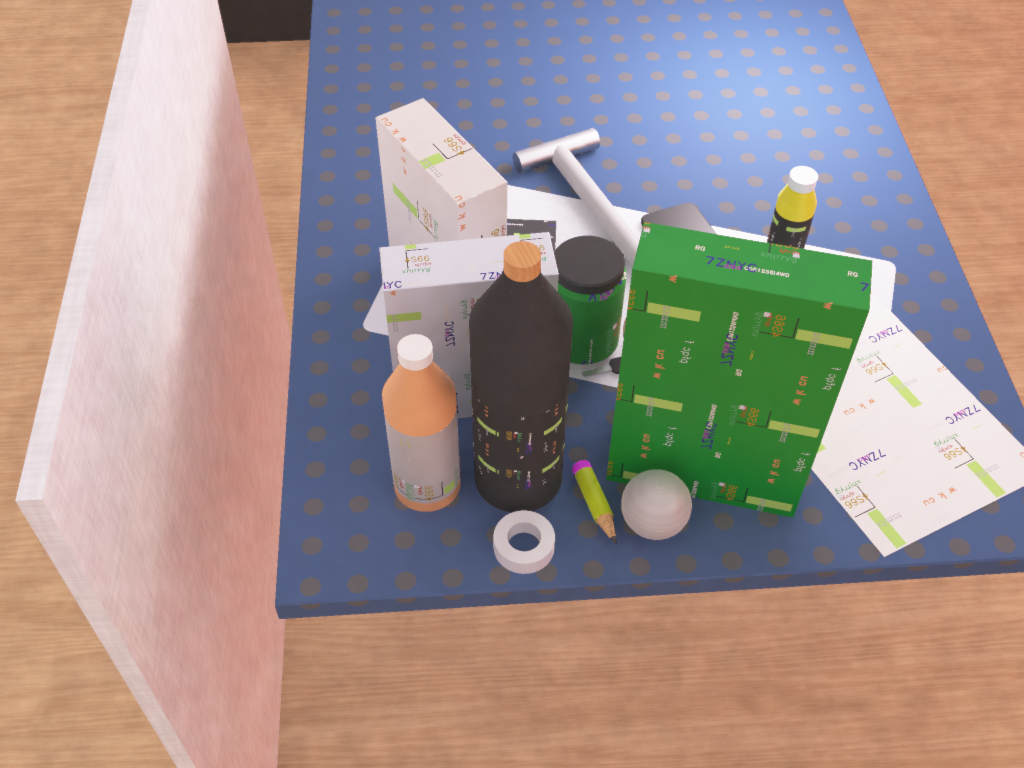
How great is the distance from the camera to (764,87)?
154.8 centimetres

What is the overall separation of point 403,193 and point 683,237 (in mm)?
381

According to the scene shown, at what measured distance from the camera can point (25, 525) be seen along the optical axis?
2153 mm

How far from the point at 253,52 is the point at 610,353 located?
2187 millimetres

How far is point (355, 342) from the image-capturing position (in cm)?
125.9

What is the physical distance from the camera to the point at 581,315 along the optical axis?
117.3cm

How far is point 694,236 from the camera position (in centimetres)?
93.6

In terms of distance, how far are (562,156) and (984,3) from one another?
2.37 m

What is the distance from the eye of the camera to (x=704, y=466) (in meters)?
1.09

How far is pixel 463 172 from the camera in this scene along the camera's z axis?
1.12 m

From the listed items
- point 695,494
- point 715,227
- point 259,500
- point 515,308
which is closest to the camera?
point 515,308

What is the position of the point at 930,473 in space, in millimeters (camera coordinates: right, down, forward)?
(421, 90, 1155)

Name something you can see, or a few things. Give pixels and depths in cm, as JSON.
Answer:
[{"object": "jar", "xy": [592, 294], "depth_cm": 115.3}, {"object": "bottle", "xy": [422, 428], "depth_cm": 101.7}]

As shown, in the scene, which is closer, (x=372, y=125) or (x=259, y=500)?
(x=372, y=125)

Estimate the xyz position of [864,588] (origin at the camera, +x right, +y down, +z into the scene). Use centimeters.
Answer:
(64.0, 37.1, 208.1)

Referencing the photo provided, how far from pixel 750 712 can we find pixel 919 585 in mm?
416

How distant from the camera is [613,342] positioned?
122.8cm
